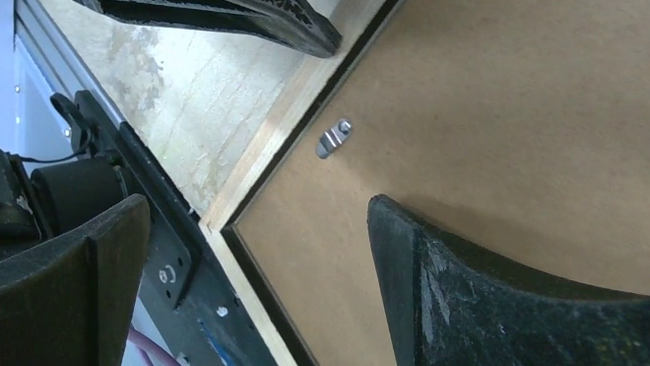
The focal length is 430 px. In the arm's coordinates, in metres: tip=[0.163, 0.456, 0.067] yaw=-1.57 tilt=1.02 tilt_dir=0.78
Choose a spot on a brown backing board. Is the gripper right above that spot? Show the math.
Brown backing board: pixel (502, 98)
Spot straight below the gripper: (341, 179)
Offset right in the image ≈ 0.059 m
Offset up in the image ≈ 0.038 m
Image right, in the arm's axes = (cos(yaw), sin(yaw)) = (cos(-1.57), sin(-1.57)) = (0.001, -1.000)
Image up, in the arm's axes = (-sin(yaw), cos(yaw)) = (1.000, 0.001)
Move = offset right × image right + offset up × image up = 0.059 × (0.001, -1.000) + 0.038 × (1.000, 0.001) = (0.038, -0.059) m
Goal = tip + move = (0.163, 0.456) + (0.038, -0.059) = (0.201, 0.397) m
Length of the move = √(0.038² + (-0.059)²) = 0.070 m
Lined up (within 0.02 m)? 0.070 ≥ 0.02, so no
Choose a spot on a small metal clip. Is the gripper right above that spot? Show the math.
Small metal clip: pixel (337, 133)
Spot straight below the gripper: (341, 179)
Offset right in the image ≈ -0.002 m
Offset up in the image ≈ 0.019 m
Image right, in the arm's axes = (cos(yaw), sin(yaw)) = (cos(-1.57), sin(-1.57)) = (0.001, -1.000)
Image up, in the arm's axes = (-sin(yaw), cos(yaw)) = (1.000, 0.001)
Move = offset right × image right + offset up × image up = -0.002 × (0.001, -1.000) + 0.019 × (1.000, 0.001) = (0.019, 0.002) m
Goal = tip + move = (0.163, 0.456) + (0.019, 0.002) = (0.182, 0.458) m
Length of the move = √(0.019² + 0.002²) = 0.019 m
Lined up (within 0.02 m)? 0.019 < 0.02, so yes
